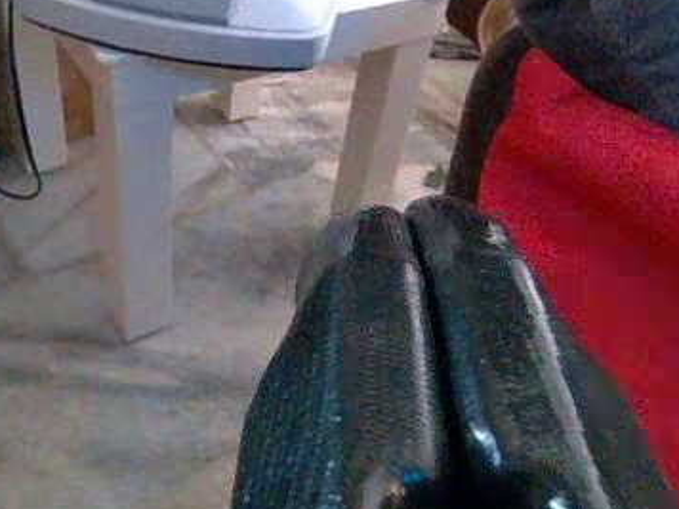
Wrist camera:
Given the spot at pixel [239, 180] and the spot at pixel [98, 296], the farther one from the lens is the spot at pixel [239, 180].
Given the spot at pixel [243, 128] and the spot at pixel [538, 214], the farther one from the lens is the spot at pixel [243, 128].
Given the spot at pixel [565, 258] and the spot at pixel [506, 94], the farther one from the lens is the spot at pixel [506, 94].
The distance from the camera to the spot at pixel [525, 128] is 0.334 m.
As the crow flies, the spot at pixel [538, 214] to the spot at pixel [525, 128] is 0.040 m.
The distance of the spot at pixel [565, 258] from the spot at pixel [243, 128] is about 0.812 m.
